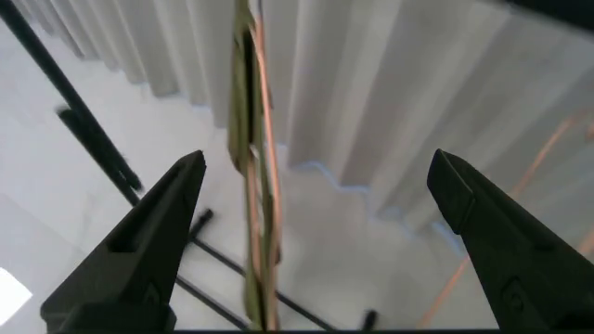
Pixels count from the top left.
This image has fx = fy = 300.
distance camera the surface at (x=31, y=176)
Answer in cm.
122.4

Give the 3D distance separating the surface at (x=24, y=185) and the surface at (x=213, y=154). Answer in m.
0.760

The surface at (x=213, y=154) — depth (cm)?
132.9

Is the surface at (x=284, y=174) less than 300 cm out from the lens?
yes

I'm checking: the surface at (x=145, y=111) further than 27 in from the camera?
yes

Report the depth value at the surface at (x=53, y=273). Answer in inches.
40.1

